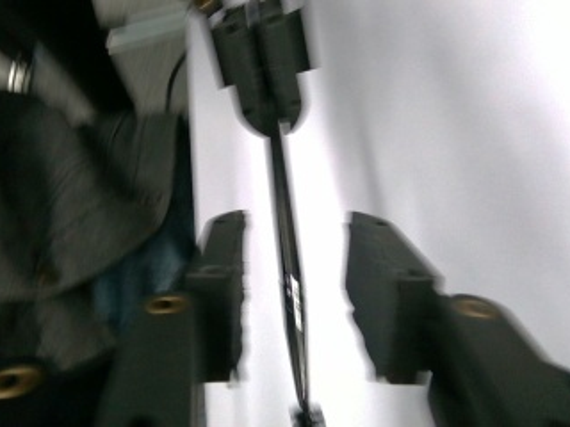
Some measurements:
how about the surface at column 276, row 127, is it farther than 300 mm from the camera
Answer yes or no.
no

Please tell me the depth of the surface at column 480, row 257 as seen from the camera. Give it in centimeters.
That's 19.3 cm.

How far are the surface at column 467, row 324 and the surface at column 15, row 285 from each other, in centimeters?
Straight line: 24.8 cm.

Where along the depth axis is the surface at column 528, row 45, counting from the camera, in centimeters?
22.5 cm or so.

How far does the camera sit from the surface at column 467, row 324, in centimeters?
The surface at column 467, row 324 sits about 7.2 cm away.

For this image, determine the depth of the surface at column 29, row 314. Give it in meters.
The camera is 0.234 m from the surface at column 29, row 314.

